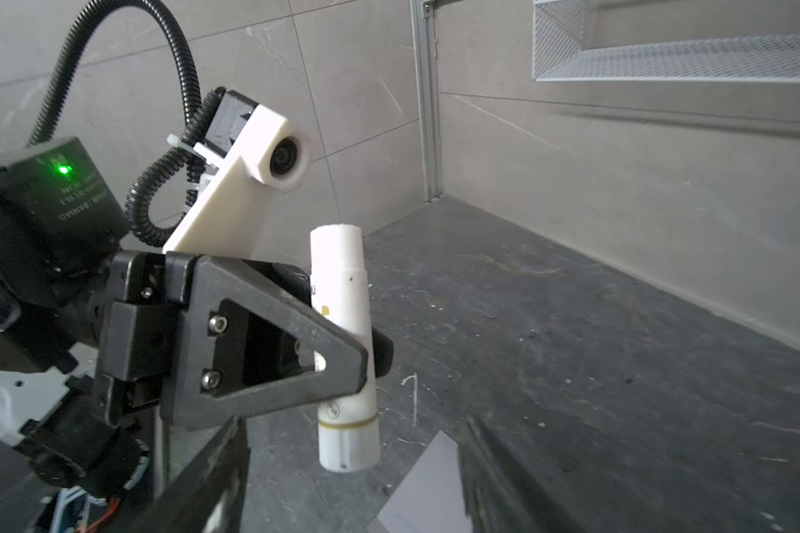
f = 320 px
Sweeping upward from the bottom border of the picture, would the lavender-grey envelope seen at (428, 495) be reached after the white glue stick seen at (347, 296)?
A: no
B: yes
A: no

If the two were slid sideways, each keeping its distance from the camera, until they overlapped in the picture, which of the white glue stick seen at (347, 296) or the lavender-grey envelope seen at (428, 495) would be partly hidden?
A: the white glue stick
B: the lavender-grey envelope
B: the lavender-grey envelope

If a fog effect that thickens with distance were added to this image, which of the lavender-grey envelope seen at (428, 495) or the white glue stick seen at (347, 296) would look more washed out?
A: the lavender-grey envelope
B: the white glue stick
A: the lavender-grey envelope

